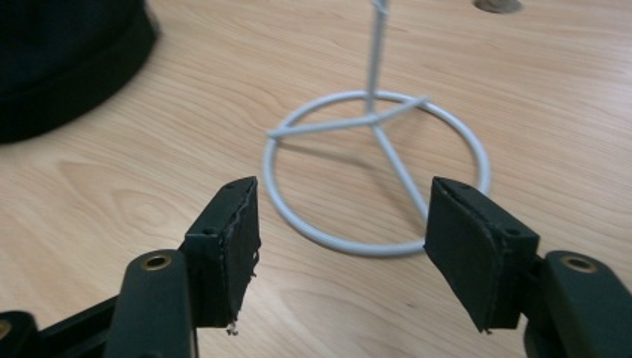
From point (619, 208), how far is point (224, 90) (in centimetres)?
27.1

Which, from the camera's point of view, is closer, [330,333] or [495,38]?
[330,333]

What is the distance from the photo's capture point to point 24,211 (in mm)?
194

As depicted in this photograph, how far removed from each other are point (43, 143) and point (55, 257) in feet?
0.355

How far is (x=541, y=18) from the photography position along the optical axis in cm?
32.2

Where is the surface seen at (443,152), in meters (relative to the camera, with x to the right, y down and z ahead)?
(0.081, -0.016, 0.206)

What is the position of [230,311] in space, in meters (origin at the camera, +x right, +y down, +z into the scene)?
(-0.019, 0.030, 0.072)

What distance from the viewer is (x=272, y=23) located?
0.346 m

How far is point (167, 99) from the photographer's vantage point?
0.862 feet

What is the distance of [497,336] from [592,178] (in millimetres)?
119

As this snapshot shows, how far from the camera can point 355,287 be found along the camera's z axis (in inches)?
6.00

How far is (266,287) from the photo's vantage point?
155 mm

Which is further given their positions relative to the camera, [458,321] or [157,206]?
[157,206]

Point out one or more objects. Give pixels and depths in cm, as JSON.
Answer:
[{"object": "rack", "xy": [373, 120], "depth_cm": 18.6}, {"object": "cap", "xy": [67, 60], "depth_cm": 23.4}]

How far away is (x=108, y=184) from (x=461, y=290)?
0.210m

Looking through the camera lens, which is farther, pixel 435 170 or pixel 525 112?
pixel 525 112

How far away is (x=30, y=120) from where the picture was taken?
231mm

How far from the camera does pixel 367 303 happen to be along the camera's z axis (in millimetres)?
147
